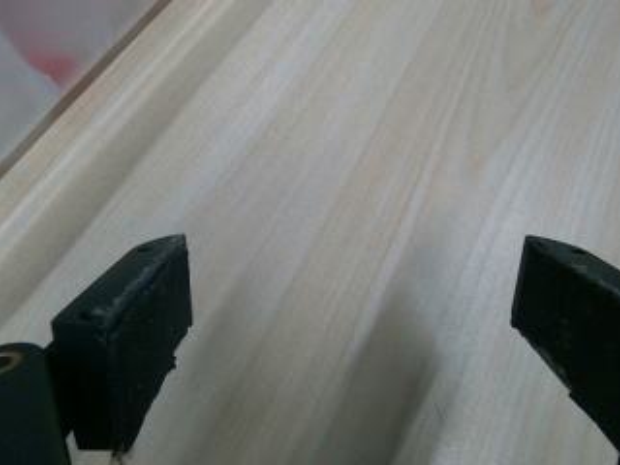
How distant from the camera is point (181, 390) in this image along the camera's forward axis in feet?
0.376

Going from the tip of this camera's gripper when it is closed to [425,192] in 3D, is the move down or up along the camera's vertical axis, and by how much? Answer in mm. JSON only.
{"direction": "up", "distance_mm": 21}

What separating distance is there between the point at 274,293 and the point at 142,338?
2.27 inches

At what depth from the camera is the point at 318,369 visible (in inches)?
4.72

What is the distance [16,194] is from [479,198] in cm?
14.7

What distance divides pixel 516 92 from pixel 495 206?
50mm

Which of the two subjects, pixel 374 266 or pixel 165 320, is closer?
pixel 165 320

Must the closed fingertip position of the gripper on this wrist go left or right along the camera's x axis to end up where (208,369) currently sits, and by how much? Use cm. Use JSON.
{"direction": "left", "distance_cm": 3.9}

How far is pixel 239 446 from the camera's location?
4.40 inches

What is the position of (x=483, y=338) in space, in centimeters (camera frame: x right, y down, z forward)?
(5.3, 3.2, 12.7)

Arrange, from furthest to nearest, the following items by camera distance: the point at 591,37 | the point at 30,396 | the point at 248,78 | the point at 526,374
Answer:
the point at 591,37 > the point at 248,78 > the point at 526,374 > the point at 30,396

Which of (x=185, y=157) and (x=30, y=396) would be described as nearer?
(x=30, y=396)

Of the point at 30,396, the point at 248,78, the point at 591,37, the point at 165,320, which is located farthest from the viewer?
the point at 591,37

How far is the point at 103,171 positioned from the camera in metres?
0.132

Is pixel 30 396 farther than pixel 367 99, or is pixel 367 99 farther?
pixel 367 99

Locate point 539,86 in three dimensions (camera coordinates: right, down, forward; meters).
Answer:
(0.089, -0.057, 0.161)

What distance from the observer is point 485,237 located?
13.8 cm

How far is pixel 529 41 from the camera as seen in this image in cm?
16.7

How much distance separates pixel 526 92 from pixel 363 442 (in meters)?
0.138

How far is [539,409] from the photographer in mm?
122

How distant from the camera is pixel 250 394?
116mm

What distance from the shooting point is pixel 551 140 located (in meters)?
0.153

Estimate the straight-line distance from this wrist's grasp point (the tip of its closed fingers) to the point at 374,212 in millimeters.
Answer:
29

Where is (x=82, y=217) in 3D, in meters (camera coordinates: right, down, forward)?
(-0.068, -0.004, 0.127)

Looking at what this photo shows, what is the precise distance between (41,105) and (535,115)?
16.8 centimetres

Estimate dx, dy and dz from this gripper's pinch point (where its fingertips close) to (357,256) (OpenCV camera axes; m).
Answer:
(0.004, 0.000, 0.018)

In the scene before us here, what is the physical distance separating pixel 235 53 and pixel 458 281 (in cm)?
11.0
